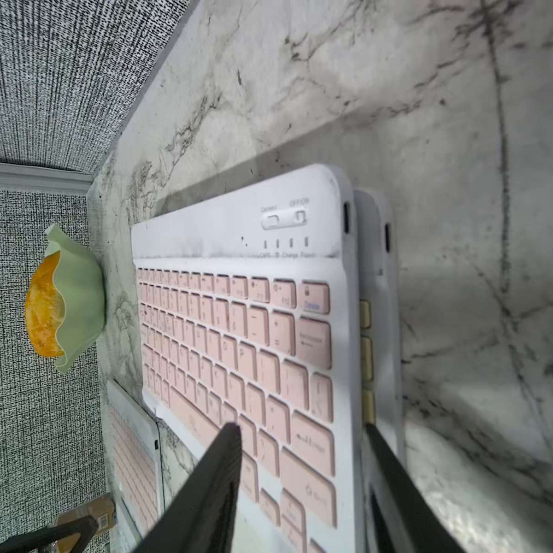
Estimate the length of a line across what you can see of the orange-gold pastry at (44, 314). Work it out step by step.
Actual span ≈ 14.0 cm
Edges: (44, 258), (44, 356)
Span in the image = 356 − 258 = 98 px
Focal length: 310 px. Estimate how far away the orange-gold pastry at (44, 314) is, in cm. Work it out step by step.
Depth = focal length × actual span / span in the image = 310 × 14.0 / 98 = 44.3 cm
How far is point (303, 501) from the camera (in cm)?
11.5
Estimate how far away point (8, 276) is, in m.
0.609
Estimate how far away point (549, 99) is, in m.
0.070
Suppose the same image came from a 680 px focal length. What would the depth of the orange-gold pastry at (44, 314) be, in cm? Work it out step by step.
Depth = focal length × actual span / span in the image = 680 × 14.0 / 98 = 97.1 cm
